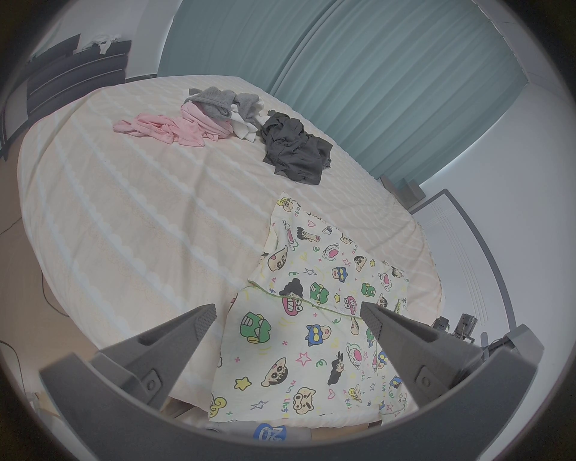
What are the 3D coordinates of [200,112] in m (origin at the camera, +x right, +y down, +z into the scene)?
(-0.225, -0.306, 0.305)

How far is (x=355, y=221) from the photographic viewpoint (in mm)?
552

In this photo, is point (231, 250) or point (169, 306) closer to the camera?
point (169, 306)

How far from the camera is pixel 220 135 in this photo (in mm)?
379

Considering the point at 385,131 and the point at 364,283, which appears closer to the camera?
the point at 364,283

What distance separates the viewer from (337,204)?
0.543m

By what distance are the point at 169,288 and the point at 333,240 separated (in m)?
0.371

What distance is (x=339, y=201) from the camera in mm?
566

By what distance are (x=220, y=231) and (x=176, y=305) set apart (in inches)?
5.50

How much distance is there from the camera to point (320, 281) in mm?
315

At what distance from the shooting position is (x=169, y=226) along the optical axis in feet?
0.704

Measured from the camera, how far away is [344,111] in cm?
111.5

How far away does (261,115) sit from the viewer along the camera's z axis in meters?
0.620

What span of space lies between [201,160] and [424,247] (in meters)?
1.015

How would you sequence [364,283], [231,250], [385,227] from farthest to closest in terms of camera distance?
[385,227], [364,283], [231,250]

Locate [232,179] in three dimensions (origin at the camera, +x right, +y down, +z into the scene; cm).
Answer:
(-13.0, -12.1, 33.9)

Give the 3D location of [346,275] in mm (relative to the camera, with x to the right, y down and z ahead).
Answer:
(145, 112, 366)

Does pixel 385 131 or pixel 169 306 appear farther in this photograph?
pixel 385 131

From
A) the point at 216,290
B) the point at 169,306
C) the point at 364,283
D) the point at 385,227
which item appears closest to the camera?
the point at 169,306

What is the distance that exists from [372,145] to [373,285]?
1.407m

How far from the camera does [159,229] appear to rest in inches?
7.95

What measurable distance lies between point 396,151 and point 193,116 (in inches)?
65.36

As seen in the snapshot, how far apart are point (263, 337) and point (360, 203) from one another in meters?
0.673
